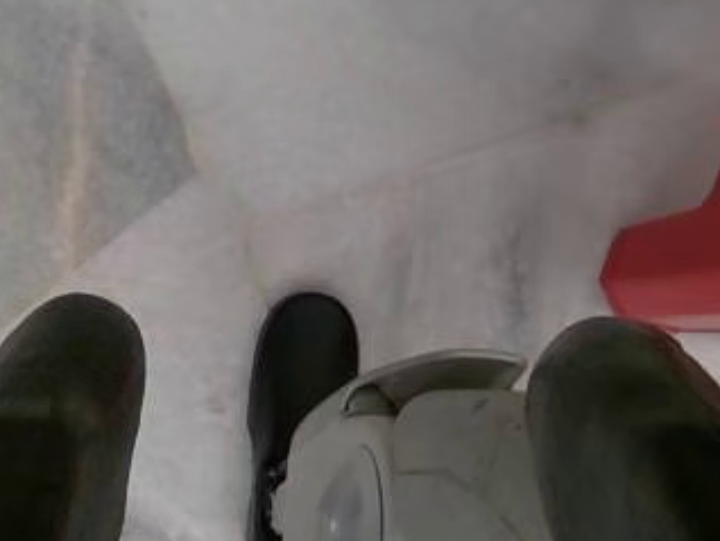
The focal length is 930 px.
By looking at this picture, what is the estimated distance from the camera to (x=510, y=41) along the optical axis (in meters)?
0.648

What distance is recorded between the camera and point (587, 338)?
100mm

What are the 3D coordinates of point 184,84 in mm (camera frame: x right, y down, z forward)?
(-119, -126, 621)

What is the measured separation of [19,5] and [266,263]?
0.240 m

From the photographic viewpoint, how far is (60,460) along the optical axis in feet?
0.226

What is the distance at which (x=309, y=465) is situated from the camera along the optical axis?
13.84 inches

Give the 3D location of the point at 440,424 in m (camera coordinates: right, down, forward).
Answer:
(0.022, 0.042, 0.251)

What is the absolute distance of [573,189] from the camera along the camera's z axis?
653 mm

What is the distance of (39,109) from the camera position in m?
0.611

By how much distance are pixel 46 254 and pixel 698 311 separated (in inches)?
16.52

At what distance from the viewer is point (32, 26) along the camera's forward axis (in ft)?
2.001

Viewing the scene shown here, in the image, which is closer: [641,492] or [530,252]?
[641,492]

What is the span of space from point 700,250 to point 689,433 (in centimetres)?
50.7

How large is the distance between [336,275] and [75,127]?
0.203 m

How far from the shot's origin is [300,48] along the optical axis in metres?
0.631

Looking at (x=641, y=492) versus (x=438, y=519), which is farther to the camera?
(x=438, y=519)

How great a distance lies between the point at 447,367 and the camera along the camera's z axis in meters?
0.308

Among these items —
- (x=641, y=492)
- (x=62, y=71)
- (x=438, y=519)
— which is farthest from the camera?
(x=62, y=71)

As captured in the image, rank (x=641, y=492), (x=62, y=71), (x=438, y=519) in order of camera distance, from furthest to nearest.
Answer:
1. (x=62, y=71)
2. (x=438, y=519)
3. (x=641, y=492)

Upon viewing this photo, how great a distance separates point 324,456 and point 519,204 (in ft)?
1.175

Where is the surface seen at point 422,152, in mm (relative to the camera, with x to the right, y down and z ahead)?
(41, -80, 640)

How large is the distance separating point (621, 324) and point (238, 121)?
1.791 feet

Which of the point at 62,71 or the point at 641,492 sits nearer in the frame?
the point at 641,492
